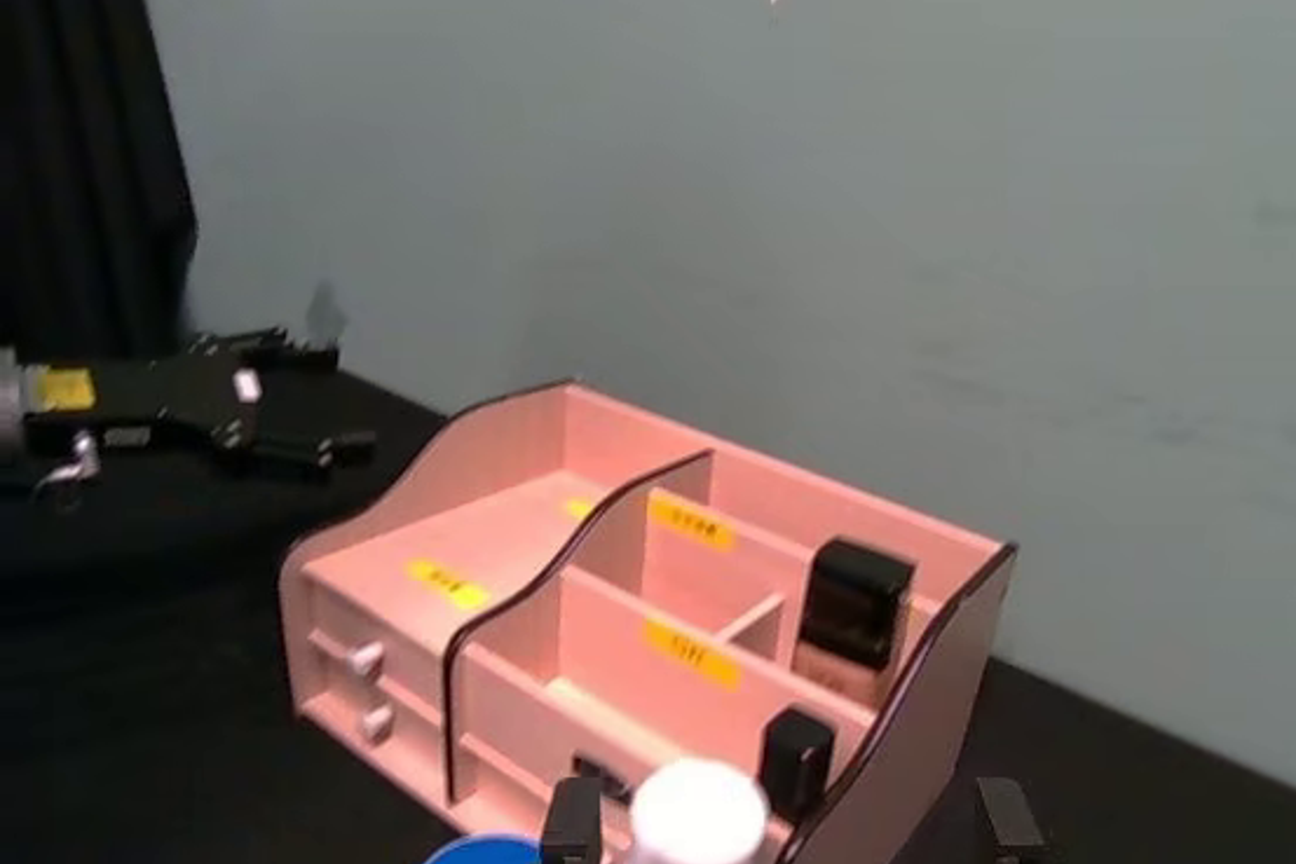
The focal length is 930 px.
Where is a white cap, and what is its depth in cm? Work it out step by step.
Pixel: (699, 813)
Edges: (634, 840), (761, 845)
Size in the image = √((761 - 634)² + (845 - 840)²) = 127 px
Physical size ≈ 3.2 cm
Distance = focal length × physical size / size in the image = 930 × 3.2 / 127 = 23.4 cm
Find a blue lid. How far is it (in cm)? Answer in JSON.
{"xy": [493, 855], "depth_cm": 32.5}
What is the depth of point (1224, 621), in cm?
51.3
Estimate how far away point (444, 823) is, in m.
0.405
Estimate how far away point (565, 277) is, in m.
0.710
